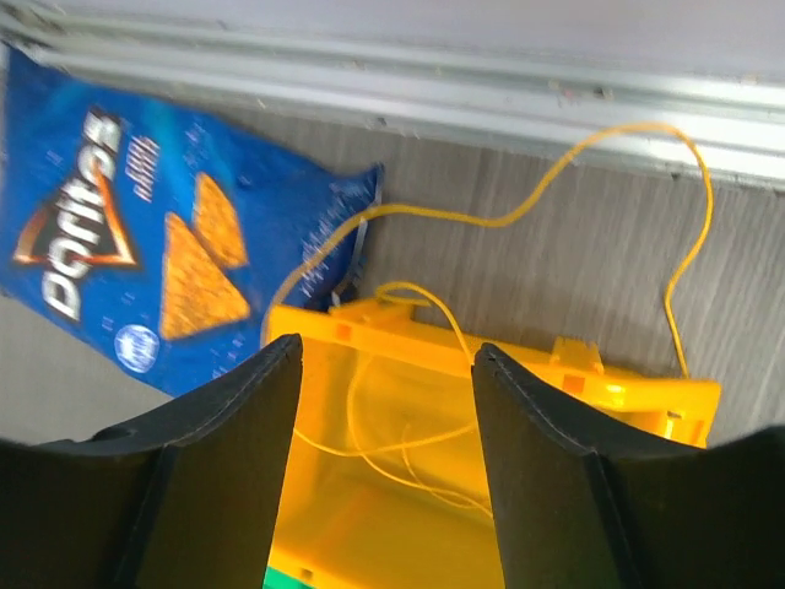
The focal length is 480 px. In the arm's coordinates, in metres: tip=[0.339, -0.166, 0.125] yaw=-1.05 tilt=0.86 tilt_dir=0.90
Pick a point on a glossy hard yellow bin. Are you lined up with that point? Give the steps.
Glossy hard yellow bin: pixel (352, 528)
Where the gripper would land if it went straight down: (424, 334)
Offset right in the image ≈ -0.047 m
Offset up in the image ≈ -0.104 m
Image right, in the arm's axes = (cos(yaw), sin(yaw)) = (cos(-1.05), sin(-1.05)) = (0.498, -0.867)
Image up, in the arm's axes = (-sin(yaw), cos(yaw)) = (0.867, 0.498)
Move = offset right · image right + offset up · image up = -0.047 · (0.498, -0.867) + (-0.104) · (0.867, 0.498) = (-0.114, -0.011) m
Goal = tip + move = (0.339, -0.166) + (-0.114, -0.011) = (0.225, -0.177) m
Length of the move = √((-0.114)² + (-0.011)²) = 0.115 m
Lined up (within 0.02 m)? 0.115 ≥ 0.02, so no
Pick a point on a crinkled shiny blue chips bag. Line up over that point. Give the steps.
Crinkled shiny blue chips bag: pixel (156, 223)
Where the gripper would land if it went straight down: (424, 334)
Offset right in the image ≈ -0.191 m
Offset up in the image ≈ 0.047 m
Image right, in the arm's axes = (cos(yaw), sin(yaw)) = (cos(-1.05), sin(-1.05)) = (0.498, -0.867)
Image up, in the arm's axes = (-sin(yaw), cos(yaw)) = (0.867, 0.498)
Move = offset right · image right + offset up · image up = -0.191 · (0.498, -0.867) + 0.047 · (0.867, 0.498) = (-0.054, 0.189) m
Goal = tip + move = (0.339, -0.166) + (-0.054, 0.189) = (0.285, 0.023) m
Length of the move = √((-0.054)² + 0.189²) = 0.197 m
Lined up before moving (within 0.02 m)? 0.197 ≥ 0.02, so no
